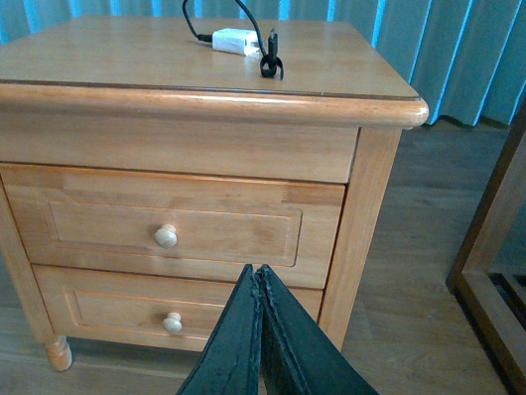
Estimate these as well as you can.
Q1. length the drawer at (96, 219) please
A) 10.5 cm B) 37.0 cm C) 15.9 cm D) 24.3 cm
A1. B)

